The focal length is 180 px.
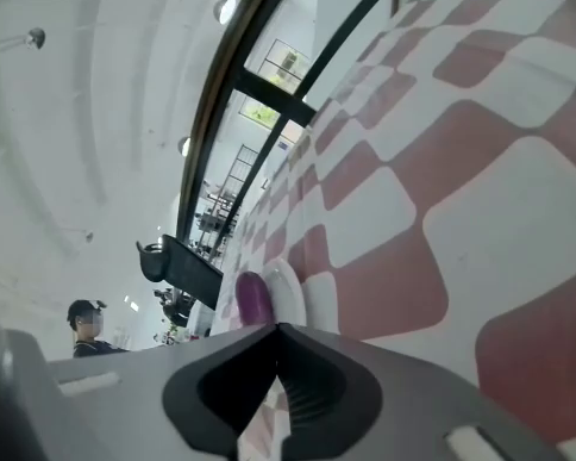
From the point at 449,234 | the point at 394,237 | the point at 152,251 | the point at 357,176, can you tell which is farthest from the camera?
the point at 152,251

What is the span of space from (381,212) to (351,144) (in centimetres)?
12.7

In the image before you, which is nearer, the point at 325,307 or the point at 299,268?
the point at 325,307

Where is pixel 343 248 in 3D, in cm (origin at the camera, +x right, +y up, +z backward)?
(5.5, -1.7, -17.4)

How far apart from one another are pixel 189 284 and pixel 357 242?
1117 mm

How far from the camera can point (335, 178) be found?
233 millimetres

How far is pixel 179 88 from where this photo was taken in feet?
12.047

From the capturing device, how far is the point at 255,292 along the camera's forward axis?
241 millimetres

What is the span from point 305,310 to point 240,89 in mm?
561

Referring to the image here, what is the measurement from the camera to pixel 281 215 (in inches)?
14.45

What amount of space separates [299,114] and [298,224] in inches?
15.39

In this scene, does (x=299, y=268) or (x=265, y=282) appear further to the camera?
(x=265, y=282)

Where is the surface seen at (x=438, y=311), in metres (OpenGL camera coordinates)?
(0.085, -0.044, -0.079)

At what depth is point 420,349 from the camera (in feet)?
0.255

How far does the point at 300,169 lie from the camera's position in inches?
14.27

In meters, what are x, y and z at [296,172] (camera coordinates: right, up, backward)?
(0.019, 0.125, -0.376)

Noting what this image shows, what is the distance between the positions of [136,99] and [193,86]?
2007mm

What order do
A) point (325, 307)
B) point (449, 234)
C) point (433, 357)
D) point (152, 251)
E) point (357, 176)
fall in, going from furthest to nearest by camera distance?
1. point (152, 251)
2. point (357, 176)
3. point (325, 307)
4. point (449, 234)
5. point (433, 357)

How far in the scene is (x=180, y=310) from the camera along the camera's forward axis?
235.3 centimetres

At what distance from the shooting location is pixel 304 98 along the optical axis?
454 mm

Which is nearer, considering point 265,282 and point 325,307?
point 325,307

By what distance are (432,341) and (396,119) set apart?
0.658 feet

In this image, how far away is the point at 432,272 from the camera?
0.300ft
